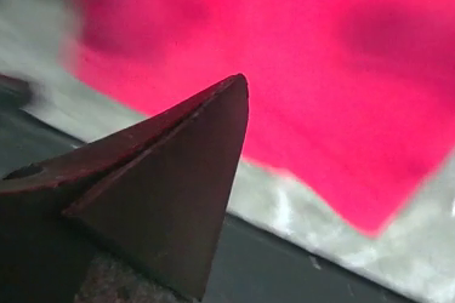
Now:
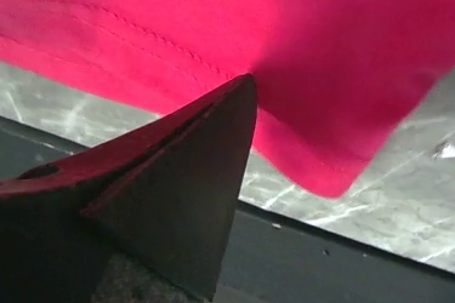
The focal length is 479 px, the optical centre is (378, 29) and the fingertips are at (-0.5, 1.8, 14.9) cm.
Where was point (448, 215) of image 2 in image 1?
[453, 265]
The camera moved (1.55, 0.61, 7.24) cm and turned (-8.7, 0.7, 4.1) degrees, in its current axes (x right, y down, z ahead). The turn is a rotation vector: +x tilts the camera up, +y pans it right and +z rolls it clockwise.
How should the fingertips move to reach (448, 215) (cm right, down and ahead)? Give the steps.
Same point in image 1: (453, 265)
Lens distortion: small
Without the rotation = (453, 265) rotated by (8.7, -0.7, -4.1) degrees = (456, 175)
Shift in y = 175 − 215 = -40 px
Pixels from centre = 175 − 29 = 146 px
Depth = (focal length × move down − pixels from centre × move ahead) / shift = (479 × 0.61 − 146 × 7.24) / (-40) = (292.19 − 1057.04) / (-40) = -764.85 / (-40) = 19.1 cm
Right of the camera = (x − centre x) × depth / focal length = (448 − 378) × 19.1 / 479 = 2.8 cm
Down from the camera = (y − centre y) × depth / focal length = (215 − 29) × 19.1 / 479 = 7.4 cm
Offset = (right, down, depth) − fingertips = (2.8, 7.4, 19.1) − (-0.5, 1.8, 14.9) = (3.3, 5.6, 4.2) cm
Between the fingers? no
